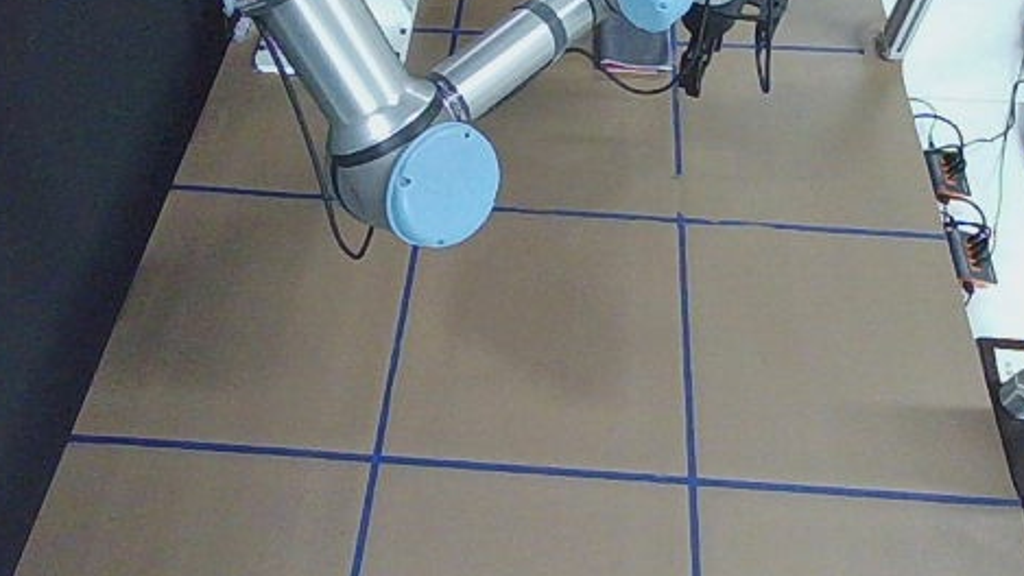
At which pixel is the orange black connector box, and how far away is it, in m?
(946, 164), 1.381 m
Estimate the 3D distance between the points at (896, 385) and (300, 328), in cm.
81.8
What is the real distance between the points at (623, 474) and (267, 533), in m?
0.44
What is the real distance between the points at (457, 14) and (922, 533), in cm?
112.3
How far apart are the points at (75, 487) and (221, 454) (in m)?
0.18
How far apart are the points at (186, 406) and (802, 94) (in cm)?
108.7
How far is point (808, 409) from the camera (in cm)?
106.2
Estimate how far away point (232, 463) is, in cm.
101.8
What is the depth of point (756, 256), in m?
1.20
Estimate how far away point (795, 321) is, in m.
1.14
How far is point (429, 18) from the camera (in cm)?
151.0
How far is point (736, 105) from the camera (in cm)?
138.3
